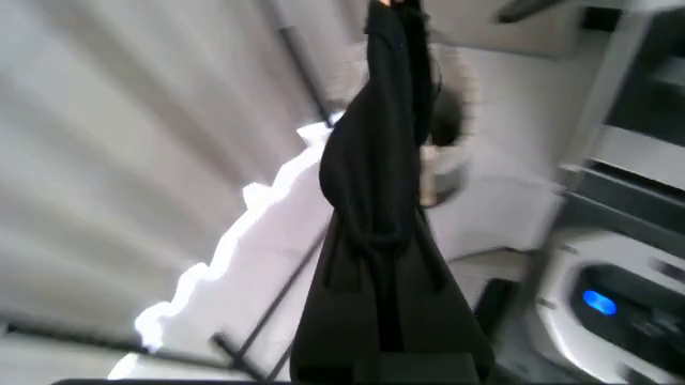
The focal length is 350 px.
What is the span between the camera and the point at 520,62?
4.647ft

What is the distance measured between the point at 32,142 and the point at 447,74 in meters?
1.03

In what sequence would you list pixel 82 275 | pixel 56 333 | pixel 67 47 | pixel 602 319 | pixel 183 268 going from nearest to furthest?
pixel 602 319
pixel 56 333
pixel 67 47
pixel 82 275
pixel 183 268

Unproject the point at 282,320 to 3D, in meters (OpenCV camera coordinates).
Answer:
(-0.182, 0.410, 1.128)

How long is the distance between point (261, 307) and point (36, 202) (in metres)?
0.68

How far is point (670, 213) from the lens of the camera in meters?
0.33

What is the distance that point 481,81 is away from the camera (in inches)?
55.52

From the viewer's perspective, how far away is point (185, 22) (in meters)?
0.91

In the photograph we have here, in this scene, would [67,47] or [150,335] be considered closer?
[67,47]

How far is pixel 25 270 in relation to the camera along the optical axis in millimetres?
889

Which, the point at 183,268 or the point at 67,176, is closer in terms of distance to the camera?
the point at 67,176

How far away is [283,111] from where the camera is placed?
4.190 feet

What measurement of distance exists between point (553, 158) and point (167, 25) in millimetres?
1241

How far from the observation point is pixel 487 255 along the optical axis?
835mm

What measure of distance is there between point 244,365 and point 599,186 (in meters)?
1.06

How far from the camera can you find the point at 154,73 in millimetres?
911

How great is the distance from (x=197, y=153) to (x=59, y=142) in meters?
0.36

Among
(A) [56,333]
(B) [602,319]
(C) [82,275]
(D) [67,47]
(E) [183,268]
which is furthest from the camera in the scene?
(E) [183,268]

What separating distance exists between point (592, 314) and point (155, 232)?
115.1 cm

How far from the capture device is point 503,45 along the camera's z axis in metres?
1.47

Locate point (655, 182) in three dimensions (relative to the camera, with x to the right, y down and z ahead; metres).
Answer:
(0.304, -0.012, 0.328)

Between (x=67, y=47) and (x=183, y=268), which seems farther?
(x=183, y=268)

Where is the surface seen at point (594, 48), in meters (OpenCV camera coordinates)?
(1.016, -0.578, 1.356)
